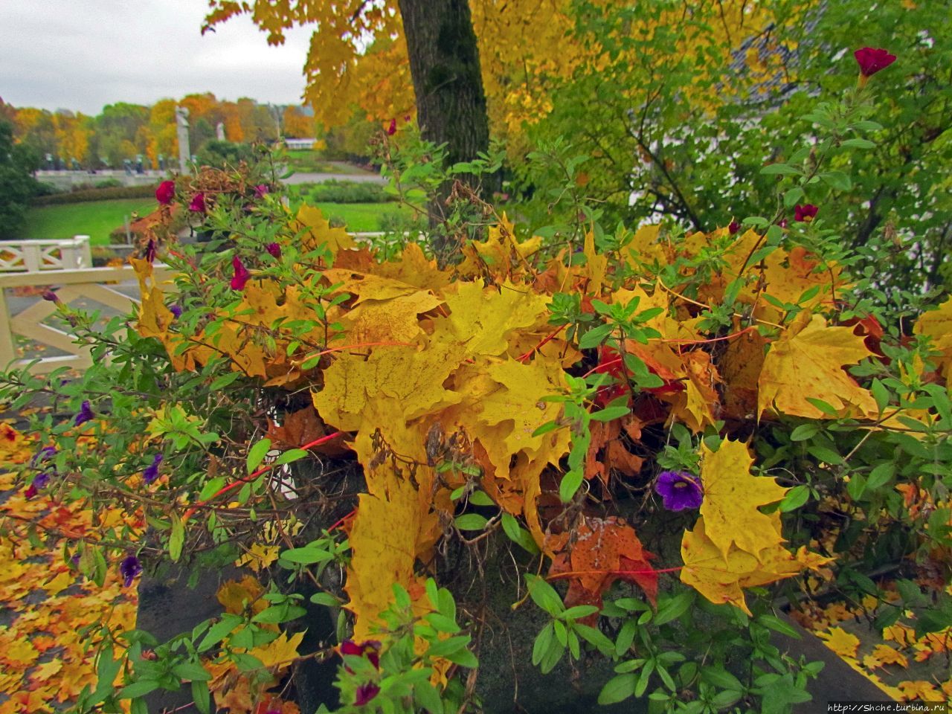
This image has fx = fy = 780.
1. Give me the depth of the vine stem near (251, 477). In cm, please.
81.9
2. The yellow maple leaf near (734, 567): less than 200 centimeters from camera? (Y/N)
Y.
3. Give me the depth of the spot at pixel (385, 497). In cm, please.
79.7
